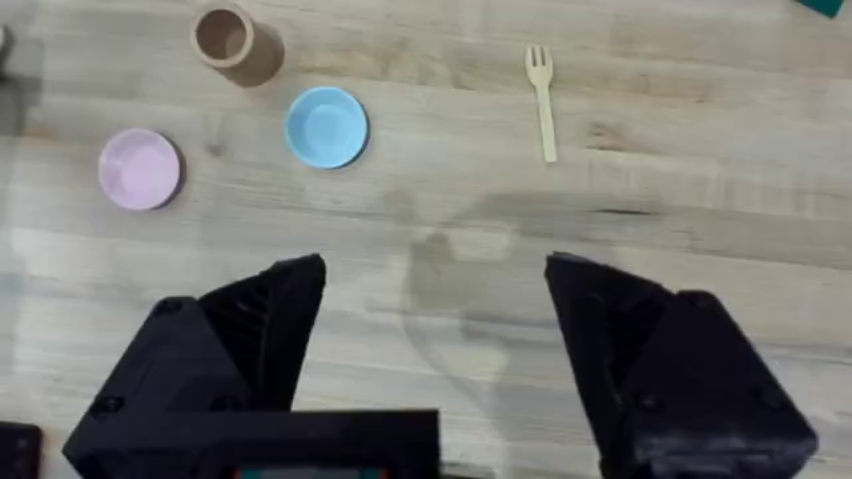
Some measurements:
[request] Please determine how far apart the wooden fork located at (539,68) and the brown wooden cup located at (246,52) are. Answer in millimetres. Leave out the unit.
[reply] 271
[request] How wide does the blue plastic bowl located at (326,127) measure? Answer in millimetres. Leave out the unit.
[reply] 81
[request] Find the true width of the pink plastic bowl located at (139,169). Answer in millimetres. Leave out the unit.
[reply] 78
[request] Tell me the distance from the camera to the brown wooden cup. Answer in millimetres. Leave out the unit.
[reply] 423
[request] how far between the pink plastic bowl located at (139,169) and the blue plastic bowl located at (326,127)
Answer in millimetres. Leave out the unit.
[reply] 190
